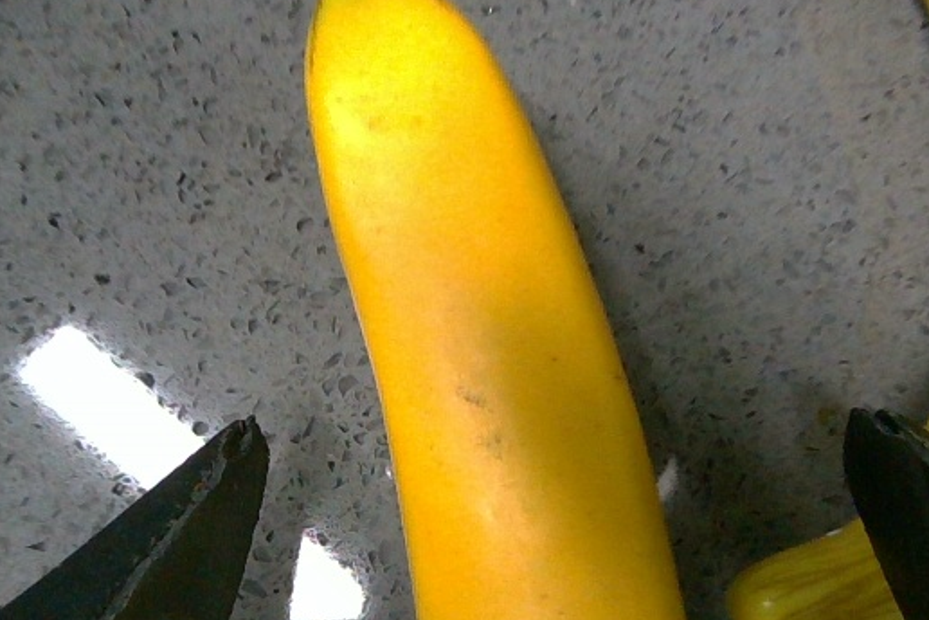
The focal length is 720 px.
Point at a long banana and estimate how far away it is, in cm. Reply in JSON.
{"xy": [533, 519], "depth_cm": 9.2}
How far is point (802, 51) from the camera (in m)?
0.15
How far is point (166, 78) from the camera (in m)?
0.14
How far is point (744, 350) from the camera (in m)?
0.13
